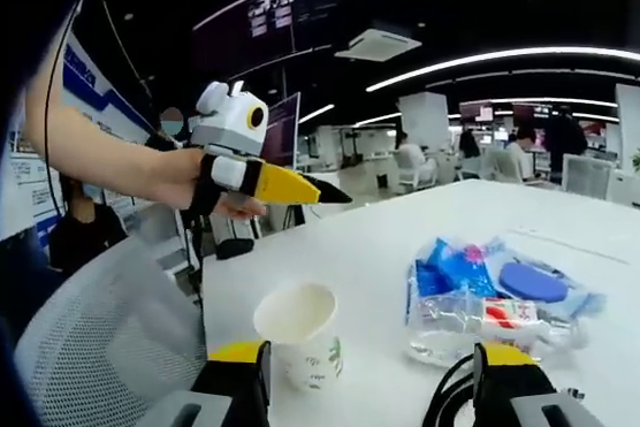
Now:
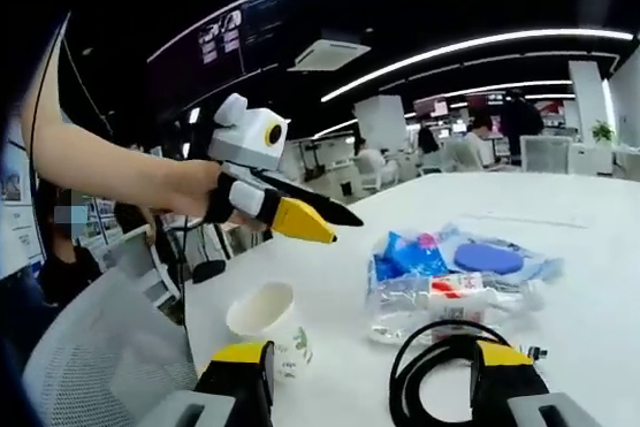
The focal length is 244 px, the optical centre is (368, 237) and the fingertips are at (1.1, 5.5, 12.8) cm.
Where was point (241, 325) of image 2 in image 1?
[272, 328]
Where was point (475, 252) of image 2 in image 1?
[521, 274]
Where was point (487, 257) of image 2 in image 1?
[532, 281]
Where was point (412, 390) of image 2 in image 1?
[447, 420]
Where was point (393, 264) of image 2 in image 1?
[438, 274]
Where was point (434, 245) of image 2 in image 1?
[481, 260]
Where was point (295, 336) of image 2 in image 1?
[331, 348]
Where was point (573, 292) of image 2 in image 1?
[612, 333]
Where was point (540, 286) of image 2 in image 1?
[587, 324]
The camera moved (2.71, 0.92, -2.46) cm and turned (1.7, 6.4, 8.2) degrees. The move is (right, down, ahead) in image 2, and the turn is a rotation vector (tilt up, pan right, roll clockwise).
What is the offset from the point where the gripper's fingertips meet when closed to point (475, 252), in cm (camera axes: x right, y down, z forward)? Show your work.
Match in image 1: (521, 274)
Lens distortion: too large to triangulate
Depth ≈ 33.3 cm
Right of the camera ≈ 15.8 cm
Down from the camera ≈ 2.2 cm
From the fingertips = (right, down, depth) - fingertips = (15.8, 2.2, 33.3) - (1.1, 5.5, 12.8) = (14.7, -3.3, 20.5) cm
Between the fingers? no
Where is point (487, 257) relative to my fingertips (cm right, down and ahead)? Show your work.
Match in image 1: (532, 281)
Lens distortion: too large to triangulate
Depth ≈ 31.2 cm
Right of the camera ≈ 16.7 cm
Down from the camera ≈ 2.7 cm
From the fingertips = (right, down, depth) - fingertips = (16.7, 2.7, 31.2) - (1.1, 5.5, 12.8) = (15.6, -2.8, 18.4) cm
Between the fingers? no
